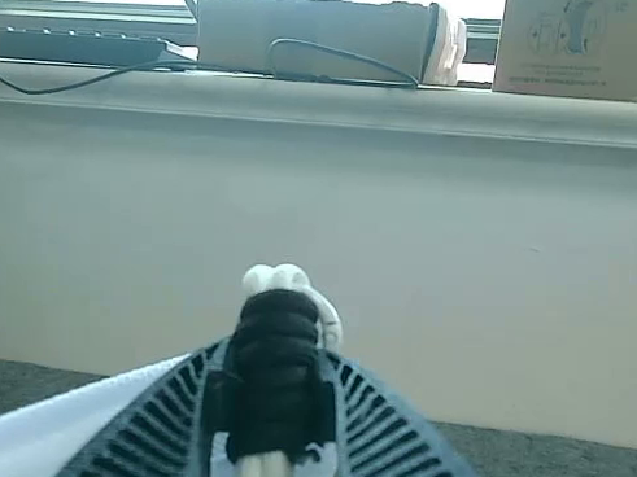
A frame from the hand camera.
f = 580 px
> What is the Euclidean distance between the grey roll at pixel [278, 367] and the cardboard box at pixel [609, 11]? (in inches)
13.5
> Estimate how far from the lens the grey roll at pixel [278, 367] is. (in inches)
4.5
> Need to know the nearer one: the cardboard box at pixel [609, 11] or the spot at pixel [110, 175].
cardboard box at pixel [609, 11]
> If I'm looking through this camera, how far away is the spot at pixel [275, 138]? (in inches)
17.6
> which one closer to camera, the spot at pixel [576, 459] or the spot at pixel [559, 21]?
spot at pixel [559, 21]
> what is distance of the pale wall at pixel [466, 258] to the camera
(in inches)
18.2
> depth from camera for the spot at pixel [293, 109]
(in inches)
16.4
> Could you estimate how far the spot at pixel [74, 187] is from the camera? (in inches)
18.7
